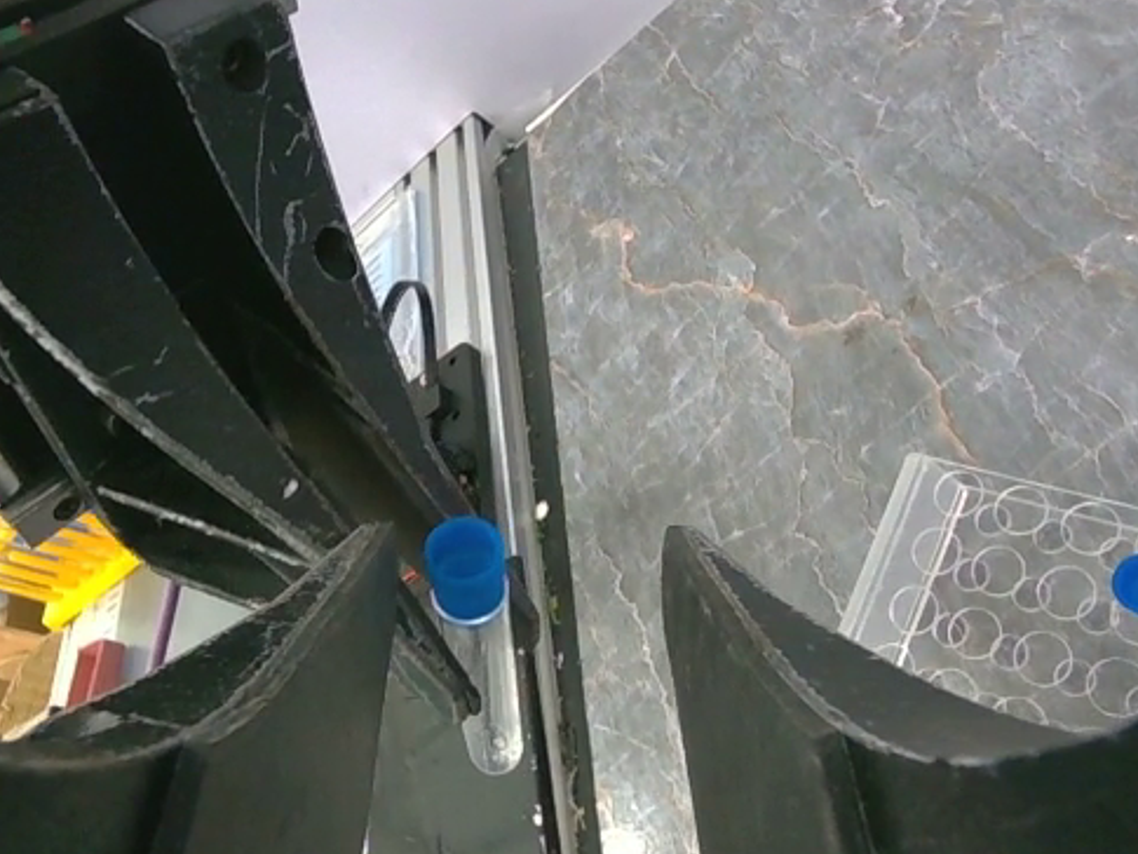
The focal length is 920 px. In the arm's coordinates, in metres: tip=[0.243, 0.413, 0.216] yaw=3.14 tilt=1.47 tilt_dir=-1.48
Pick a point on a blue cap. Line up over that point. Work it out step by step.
Blue cap: at (465, 545)
Where the gripper would land: (530, 545)
Offset right in the picture ≈ -0.006 m
Offset up in the picture ≈ -0.001 m
Picture right, in the arm's axes = (cos(yaw), sin(yaw)) = (cos(3.14), sin(3.14)) = (-1.000, 0.002)
Picture up, in the arm's axes = (-sin(yaw), cos(yaw)) = (-0.002, -1.000)
Move = offset right * picture right + offset up * picture up = -0.006 * (-1.000, 0.002) + (-0.001) * (-0.002, -1.000) = (0.006, 0.001) m
Target = tip + move = (0.243, 0.413) + (0.006, 0.001) = (0.249, 0.414) m
Distance to move = sqrt(0.006^2 + 0.001^2) = 0.006 m
Already lined up (within 0.02 m)? 0.006 < 0.02, so yes
